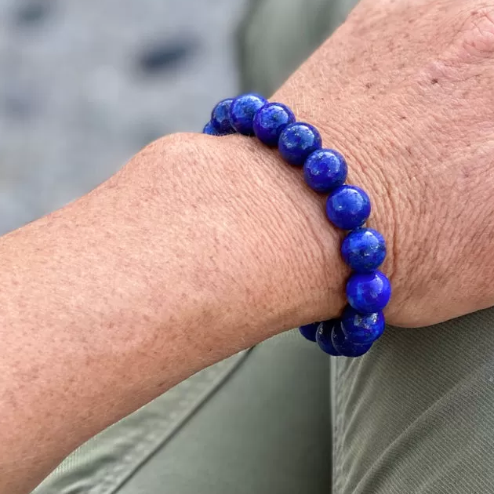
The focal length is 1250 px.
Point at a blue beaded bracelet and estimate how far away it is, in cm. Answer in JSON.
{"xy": [337, 211], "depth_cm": 30.0}
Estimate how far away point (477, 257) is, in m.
0.30
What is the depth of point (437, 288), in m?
0.31
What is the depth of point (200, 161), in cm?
30.7
